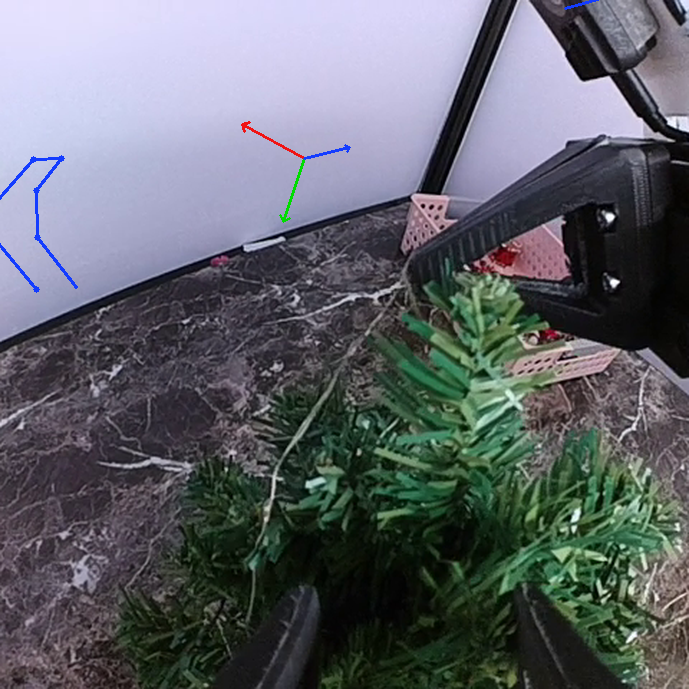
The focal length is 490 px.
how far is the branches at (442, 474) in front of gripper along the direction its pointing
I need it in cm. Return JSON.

{"value_cm": 2.9}

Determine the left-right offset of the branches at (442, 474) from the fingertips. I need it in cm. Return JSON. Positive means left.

{"left_cm": -0.7}

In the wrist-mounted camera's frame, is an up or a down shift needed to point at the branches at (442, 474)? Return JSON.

{"value": "up"}

